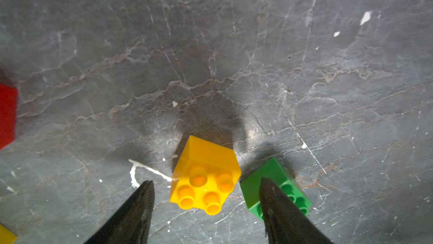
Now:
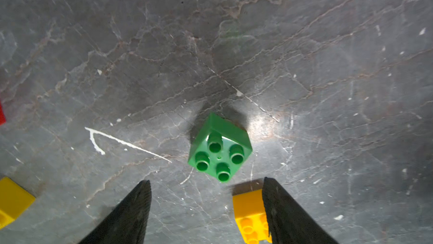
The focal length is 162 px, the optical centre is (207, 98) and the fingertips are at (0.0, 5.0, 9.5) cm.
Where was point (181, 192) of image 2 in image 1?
[212, 231]
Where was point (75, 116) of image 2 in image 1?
[121, 146]
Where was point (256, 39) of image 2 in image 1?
[336, 103]
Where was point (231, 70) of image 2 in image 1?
[306, 125]
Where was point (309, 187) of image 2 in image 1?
[327, 228]
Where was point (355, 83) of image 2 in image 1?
[391, 150]
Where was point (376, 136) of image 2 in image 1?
[388, 191]
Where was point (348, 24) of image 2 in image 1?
[403, 106]
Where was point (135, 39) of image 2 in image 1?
[229, 79]
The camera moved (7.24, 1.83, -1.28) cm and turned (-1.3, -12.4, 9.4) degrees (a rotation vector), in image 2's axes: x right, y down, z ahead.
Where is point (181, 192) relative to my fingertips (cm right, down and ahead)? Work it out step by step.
Same point in image 1: (212, 231)
Lens distortion: small
With the camera's turn undone = (212, 231) rotated by (1.3, 12.4, -9.4) degrees = (270, 225)
Disparity in x = 270 − 181 = 89 px
Pixels from centre = 270 − 207 = 63 px
Depth = (focal length × move right − pixels from centre × move ahead) ÷ disparity = (162 × 7.24 − 63 × (-1.28)) ÷ 89 = (1172.88 − (-80.64)) ÷ 89 = 1253.52 ÷ 89 = 14.1 cm
Right of the camera ≈ -2.2 cm
Down from the camera ≈ 7.6 cm
Offset = (right, down, depth) − fingertips = (-2.2, 7.6, 14.1) − (0.0, 5.0, 9.5) = (-2.2, 2.6, 4.6) cm
Between the fingers? no
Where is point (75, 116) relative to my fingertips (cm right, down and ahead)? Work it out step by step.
Same point in image 1: (121, 146)
Lens distortion: small
With the camera's turn undone = (121, 146) rotated by (1.3, 12.4, -9.4) degrees = (170, 148)
Disparity in x = 170 − 75 = 95 px
Pixels from centre = 170 − 207 = -37 px
Depth = (focal length × move right − pixels from centre × move ahead) ÷ disparity = (162 × 7.24 − (-37) × (-1.28)) ÷ 95 = (1172.88 − 47.36) ÷ 95 = 1125.52 ÷ 95 = 11.8 cm
Right of the camera = (x − centre x) × depth ÷ focal length = (75 − 207) × 11.8 ÷ 162 = -9.6 cm
Down from the camera = (y − centre y) × depth ÷ focal length = (116 − 98) × 11.8 ÷ 162 = 1.3 cm
Offset = (right, down, depth) − fingertips = (-9.6, 1.3, 11.8) − (0.0, 5.0, 9.5) = (-9.6, -3.7, 2.3) cm
Between the fingers? no
